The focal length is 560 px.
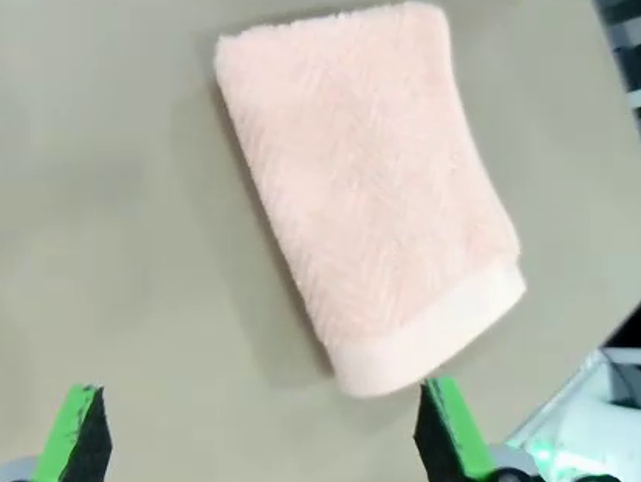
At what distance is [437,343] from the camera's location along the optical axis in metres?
0.391

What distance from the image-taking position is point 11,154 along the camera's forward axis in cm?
30.4

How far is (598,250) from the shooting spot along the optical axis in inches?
25.36

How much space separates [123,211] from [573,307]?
1.636ft

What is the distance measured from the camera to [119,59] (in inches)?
13.73

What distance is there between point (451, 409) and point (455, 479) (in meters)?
0.019

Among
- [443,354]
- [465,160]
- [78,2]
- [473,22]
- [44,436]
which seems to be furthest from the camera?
[473,22]

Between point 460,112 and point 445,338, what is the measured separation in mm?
180

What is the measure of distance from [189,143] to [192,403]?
175 mm

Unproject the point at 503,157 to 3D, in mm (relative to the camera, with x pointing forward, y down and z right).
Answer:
(553, -85, 189)

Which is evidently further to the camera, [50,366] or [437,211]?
[437,211]

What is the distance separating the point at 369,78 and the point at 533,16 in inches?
14.67

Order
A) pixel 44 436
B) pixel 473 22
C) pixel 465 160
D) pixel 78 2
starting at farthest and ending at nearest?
pixel 473 22 → pixel 465 160 → pixel 78 2 → pixel 44 436

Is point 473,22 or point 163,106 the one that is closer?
point 163,106

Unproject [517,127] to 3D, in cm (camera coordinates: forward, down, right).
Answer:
(57.4, -12.0, 21.5)

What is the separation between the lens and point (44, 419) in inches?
11.69

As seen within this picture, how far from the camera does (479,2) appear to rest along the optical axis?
22.49 inches

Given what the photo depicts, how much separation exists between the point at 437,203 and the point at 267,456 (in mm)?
220

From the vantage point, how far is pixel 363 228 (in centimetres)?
37.8

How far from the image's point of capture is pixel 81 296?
0.319m

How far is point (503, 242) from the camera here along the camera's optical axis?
44.4 centimetres

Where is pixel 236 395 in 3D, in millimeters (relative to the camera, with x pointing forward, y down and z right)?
(368, 105, -56)
